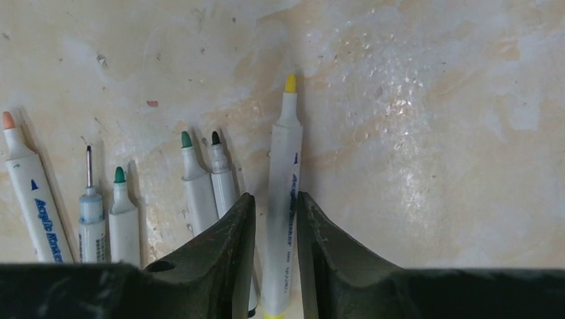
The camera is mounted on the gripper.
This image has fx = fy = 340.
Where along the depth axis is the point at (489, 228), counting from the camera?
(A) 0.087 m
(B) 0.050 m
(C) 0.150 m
(C) 0.150 m
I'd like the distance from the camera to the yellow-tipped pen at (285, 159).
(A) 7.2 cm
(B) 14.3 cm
(B) 14.3 cm
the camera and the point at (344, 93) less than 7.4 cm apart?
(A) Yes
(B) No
(B) No
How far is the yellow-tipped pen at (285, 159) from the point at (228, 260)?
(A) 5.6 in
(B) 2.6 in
(B) 2.6 in
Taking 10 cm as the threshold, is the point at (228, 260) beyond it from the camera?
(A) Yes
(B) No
(B) No
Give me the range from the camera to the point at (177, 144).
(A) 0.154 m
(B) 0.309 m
(A) 0.154 m
